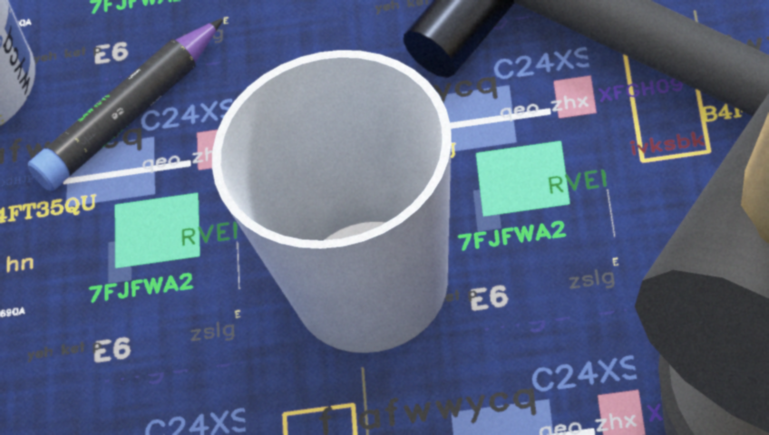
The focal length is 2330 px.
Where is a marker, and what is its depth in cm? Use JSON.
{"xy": [120, 108], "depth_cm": 97.2}
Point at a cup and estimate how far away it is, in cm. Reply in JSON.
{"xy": [340, 182], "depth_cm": 91.5}
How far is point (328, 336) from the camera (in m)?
0.899
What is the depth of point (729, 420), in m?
0.826
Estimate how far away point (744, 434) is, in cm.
82.2
